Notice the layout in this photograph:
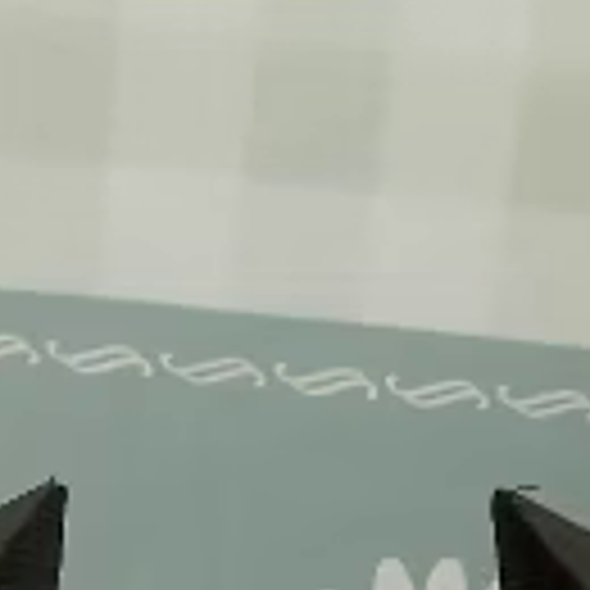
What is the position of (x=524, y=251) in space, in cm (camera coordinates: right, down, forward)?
(6.8, -1.3, 32.4)

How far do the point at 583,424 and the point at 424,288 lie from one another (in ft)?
0.21

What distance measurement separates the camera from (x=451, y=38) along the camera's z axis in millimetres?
312

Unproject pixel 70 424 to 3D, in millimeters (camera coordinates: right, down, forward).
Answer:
(-69, 40, 333)

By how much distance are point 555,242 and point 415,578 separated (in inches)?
4.49

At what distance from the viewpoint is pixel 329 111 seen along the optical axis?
316mm

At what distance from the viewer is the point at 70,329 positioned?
1.073 ft

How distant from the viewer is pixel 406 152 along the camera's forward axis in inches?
12.52

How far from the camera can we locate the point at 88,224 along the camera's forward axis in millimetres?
321

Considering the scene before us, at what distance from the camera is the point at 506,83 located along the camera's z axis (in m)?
0.32

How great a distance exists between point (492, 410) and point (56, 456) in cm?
13.5

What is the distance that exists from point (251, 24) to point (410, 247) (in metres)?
0.08

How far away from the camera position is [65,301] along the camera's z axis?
0.33m

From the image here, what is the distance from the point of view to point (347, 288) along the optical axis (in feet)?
1.07

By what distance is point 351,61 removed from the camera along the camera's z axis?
0.31 metres

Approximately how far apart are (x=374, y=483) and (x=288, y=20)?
14.0 centimetres

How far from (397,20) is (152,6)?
2.70 inches

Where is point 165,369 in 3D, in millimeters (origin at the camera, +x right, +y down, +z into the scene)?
(-39, 23, 330)
